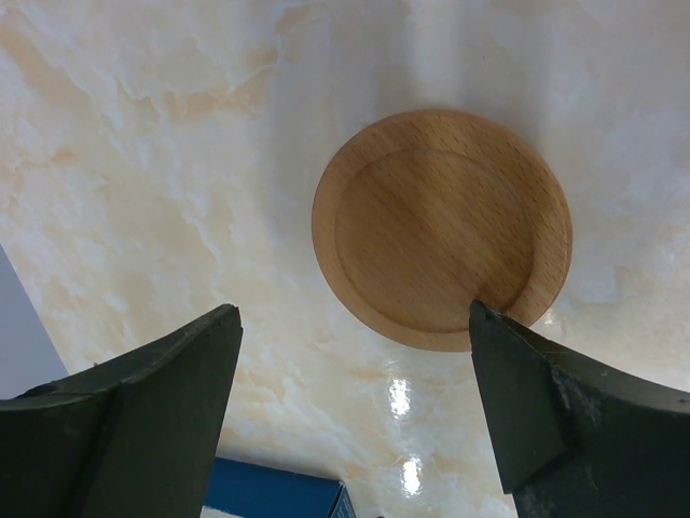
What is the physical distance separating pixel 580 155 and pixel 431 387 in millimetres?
110

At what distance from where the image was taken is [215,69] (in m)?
0.155

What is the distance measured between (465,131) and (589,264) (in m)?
0.059

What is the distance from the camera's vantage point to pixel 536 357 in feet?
0.304

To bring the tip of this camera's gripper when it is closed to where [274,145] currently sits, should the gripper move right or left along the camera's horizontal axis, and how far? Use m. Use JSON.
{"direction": "left", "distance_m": 0.030}

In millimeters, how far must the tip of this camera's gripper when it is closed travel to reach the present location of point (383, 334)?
30

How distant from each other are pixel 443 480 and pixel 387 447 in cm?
3.1

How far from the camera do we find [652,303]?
0.434 ft

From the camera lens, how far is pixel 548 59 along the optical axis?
0.115 meters

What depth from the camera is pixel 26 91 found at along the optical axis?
7.76 inches

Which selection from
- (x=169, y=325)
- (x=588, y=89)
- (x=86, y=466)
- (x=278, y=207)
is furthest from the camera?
(x=169, y=325)

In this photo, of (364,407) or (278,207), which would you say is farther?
(364,407)

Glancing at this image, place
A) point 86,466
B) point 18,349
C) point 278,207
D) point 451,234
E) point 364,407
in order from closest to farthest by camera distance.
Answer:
point 86,466 < point 451,234 < point 278,207 < point 364,407 < point 18,349

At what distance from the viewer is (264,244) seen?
0.183 meters

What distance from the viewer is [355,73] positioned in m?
0.137

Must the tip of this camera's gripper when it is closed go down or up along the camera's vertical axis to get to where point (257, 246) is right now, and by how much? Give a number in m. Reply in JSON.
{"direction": "up", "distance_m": 0.025}

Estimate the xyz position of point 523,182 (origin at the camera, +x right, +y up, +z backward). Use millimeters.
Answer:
(53, 24, -129)

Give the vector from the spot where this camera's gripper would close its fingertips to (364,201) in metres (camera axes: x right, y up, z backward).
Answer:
(0.004, 0.040, -0.003)

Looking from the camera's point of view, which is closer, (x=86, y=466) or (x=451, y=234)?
(x=86, y=466)

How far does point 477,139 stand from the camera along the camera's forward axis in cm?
12.9

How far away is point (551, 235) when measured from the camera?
0.132 m

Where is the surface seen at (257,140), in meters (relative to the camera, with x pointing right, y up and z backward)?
(-0.036, 0.046, -0.162)

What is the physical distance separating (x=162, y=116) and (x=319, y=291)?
0.098 meters

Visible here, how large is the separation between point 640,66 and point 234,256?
0.529ft

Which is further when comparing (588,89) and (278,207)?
(278,207)

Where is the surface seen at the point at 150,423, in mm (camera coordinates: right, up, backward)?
(-41, -34, -86)

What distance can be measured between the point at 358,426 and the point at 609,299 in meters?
0.131
